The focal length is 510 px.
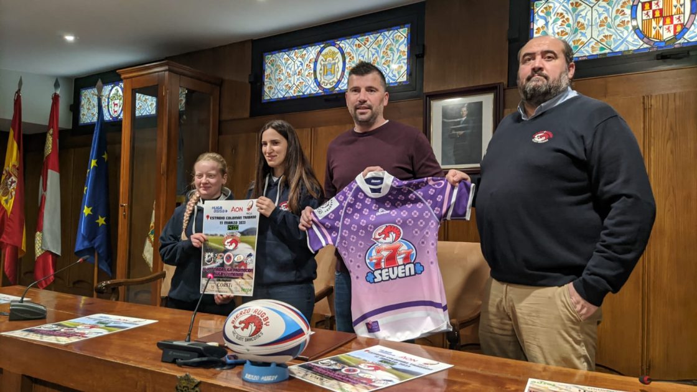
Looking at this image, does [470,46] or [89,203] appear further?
[89,203]

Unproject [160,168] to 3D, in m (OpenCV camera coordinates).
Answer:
(-1.76, -0.25, 4.75)

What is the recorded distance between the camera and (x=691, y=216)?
307 centimetres

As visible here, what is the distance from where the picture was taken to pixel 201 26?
4.71m

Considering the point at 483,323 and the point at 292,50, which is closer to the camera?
the point at 483,323

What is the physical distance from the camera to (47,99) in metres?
6.56

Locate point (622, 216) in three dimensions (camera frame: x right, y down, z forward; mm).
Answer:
(862, 64, 1606)

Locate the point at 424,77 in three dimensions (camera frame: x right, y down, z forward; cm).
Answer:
(61, -94, 405)

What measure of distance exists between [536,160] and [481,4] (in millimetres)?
2441

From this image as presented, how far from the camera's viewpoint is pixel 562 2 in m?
3.54

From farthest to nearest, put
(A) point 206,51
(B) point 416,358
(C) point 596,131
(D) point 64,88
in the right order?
(D) point 64,88, (A) point 206,51, (C) point 596,131, (B) point 416,358

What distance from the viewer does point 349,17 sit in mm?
4418

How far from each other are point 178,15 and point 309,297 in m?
3.26

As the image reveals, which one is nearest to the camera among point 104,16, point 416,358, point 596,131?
point 416,358

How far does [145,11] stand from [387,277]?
3555 mm

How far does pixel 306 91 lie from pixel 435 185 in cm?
284

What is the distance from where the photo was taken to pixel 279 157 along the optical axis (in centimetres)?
233

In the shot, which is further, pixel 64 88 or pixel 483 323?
pixel 64 88

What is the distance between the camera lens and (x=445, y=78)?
396 cm

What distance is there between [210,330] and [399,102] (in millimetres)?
2870

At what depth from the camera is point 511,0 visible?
3705 millimetres

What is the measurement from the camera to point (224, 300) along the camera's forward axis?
2350 millimetres

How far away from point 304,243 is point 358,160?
0.43 metres
